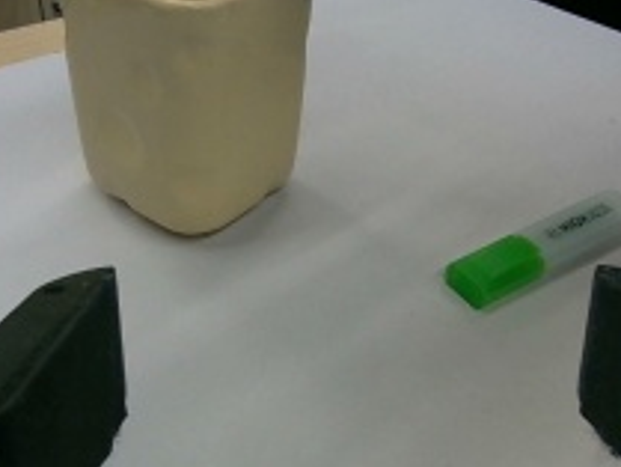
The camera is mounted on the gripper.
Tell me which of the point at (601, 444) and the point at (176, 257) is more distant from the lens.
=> point at (176, 257)
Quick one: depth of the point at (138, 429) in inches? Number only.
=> 8.8
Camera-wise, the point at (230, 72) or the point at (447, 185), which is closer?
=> point at (230, 72)
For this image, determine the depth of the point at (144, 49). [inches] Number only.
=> 9.9
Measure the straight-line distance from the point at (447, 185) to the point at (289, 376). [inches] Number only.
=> 6.4
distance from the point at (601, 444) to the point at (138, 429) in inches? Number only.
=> 6.7
